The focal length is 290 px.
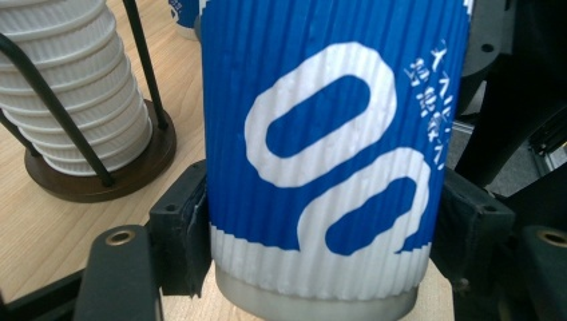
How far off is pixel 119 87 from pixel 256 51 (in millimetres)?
166

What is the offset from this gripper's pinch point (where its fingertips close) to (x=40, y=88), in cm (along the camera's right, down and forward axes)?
(-12.8, -4.2, 2.6)

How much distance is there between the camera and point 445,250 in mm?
75

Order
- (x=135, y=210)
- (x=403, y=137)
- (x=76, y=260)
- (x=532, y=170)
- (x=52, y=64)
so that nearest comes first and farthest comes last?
(x=403, y=137) → (x=52, y=64) → (x=76, y=260) → (x=135, y=210) → (x=532, y=170)

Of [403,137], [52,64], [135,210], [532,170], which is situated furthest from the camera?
[532,170]

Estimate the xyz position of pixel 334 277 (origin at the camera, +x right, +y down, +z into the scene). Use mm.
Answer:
(11, 24, 60)

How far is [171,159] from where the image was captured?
0.240 metres

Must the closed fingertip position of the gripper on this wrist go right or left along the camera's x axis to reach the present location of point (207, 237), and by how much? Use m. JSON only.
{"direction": "left", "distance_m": 0.031}

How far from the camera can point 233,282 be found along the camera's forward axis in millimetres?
68

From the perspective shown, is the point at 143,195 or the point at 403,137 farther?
the point at 143,195

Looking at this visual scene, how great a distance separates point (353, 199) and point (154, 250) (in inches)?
1.83

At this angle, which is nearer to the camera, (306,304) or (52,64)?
(306,304)

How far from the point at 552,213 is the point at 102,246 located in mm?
304

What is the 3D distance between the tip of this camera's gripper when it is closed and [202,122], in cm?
18.4

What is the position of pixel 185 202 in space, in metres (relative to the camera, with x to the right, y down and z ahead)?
(-0.024, 0.010, 0.070)

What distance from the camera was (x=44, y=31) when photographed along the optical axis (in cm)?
13.5

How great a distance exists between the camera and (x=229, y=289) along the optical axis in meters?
0.069

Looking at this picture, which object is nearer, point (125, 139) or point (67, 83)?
point (67, 83)

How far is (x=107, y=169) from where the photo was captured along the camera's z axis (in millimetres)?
207

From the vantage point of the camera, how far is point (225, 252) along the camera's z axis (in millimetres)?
68

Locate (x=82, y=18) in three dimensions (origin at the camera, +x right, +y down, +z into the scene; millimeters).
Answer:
(-102, -72, 145)

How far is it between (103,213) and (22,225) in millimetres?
49

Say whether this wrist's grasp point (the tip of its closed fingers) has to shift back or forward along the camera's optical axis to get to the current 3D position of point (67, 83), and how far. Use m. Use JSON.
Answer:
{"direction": "forward", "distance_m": 0.041}

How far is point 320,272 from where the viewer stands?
0.197ft

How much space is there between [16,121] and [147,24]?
0.245 m

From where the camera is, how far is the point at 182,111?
277mm
